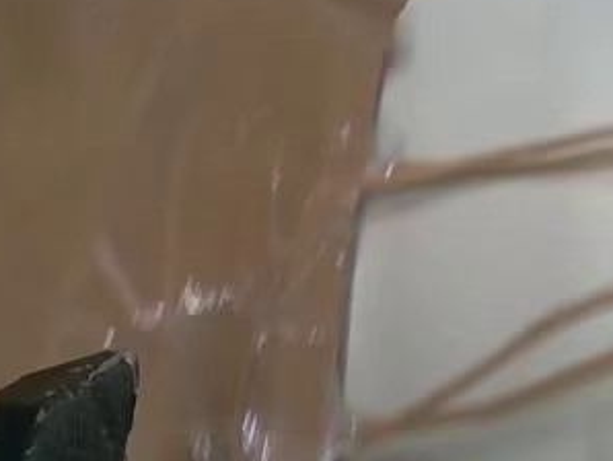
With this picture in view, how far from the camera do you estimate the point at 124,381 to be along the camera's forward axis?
0.320ft

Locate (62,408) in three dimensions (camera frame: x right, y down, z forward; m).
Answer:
(-0.024, 0.017, 0.079)

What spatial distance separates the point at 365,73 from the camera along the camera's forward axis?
0.208 metres

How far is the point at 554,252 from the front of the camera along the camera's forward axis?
0.612ft

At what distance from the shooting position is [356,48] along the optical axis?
20.9cm

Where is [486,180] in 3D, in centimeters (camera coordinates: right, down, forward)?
(4.5, -1.2, 20.3)

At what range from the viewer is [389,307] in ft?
0.623

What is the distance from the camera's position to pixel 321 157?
0.193 metres

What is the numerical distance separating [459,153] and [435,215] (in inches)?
0.77

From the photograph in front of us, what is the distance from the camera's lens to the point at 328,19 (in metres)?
0.207

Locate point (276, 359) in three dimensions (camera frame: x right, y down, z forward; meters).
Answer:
(-0.006, 0.027, 0.167)

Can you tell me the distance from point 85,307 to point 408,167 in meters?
0.096

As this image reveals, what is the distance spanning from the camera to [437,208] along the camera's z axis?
7.99 inches

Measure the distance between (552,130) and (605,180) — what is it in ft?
0.067

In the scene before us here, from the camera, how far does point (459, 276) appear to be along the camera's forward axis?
0.622 feet
